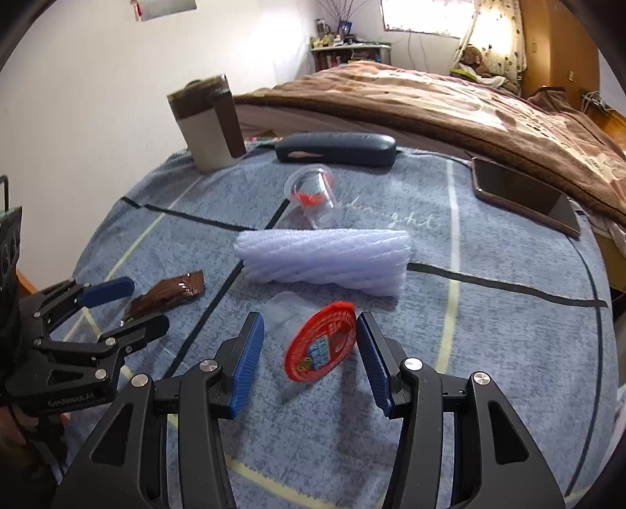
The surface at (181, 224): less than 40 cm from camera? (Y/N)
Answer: Y
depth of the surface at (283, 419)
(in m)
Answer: That's 0.108 m.
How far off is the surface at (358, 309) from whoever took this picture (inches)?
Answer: Depth: 5.6 in.
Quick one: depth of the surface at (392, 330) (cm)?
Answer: About 13.1 cm from the camera.
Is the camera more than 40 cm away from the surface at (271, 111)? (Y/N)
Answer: Y
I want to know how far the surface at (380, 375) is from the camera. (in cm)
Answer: Somewhere near 7.6 cm.
